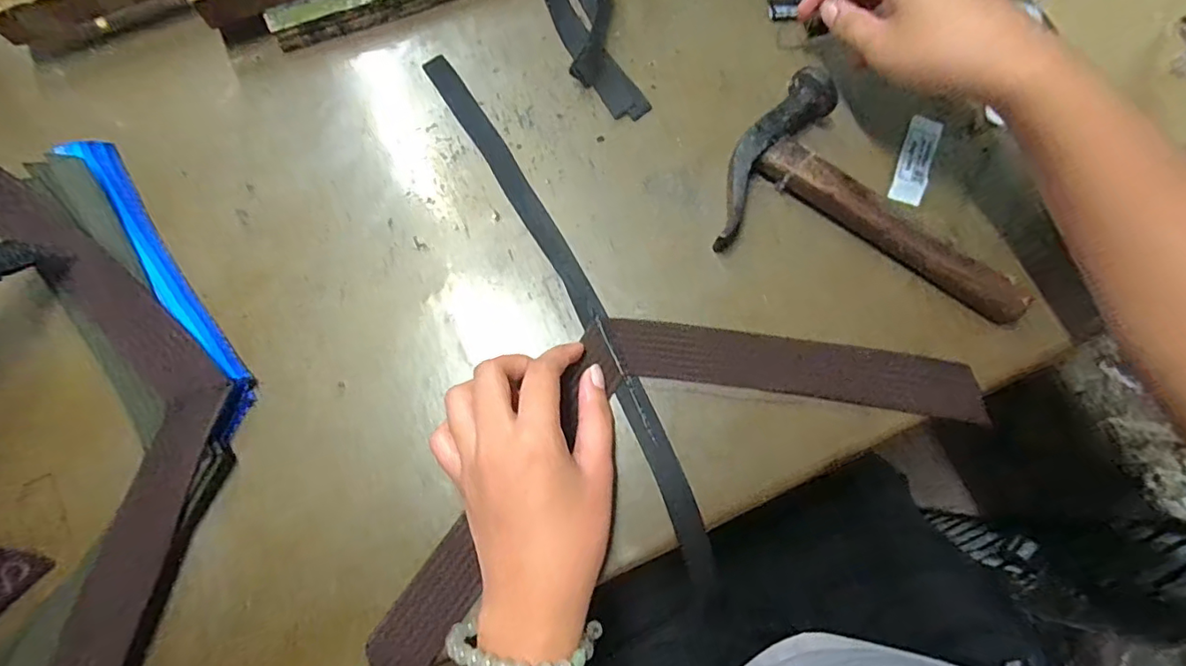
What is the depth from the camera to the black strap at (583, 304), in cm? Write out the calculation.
Edge pixels: (444, 57), (715, 574)
Actual span parallel to the image plane: about 34.7 cm
Apparent span = sqrt((715 - 444)^2 + (574 - 57)^2) = 584 px
Focal length: about 560 px
Distance from the camera = focal length * actual span / apparent span = 560 * 34.7 / 584 = 33.3 cm
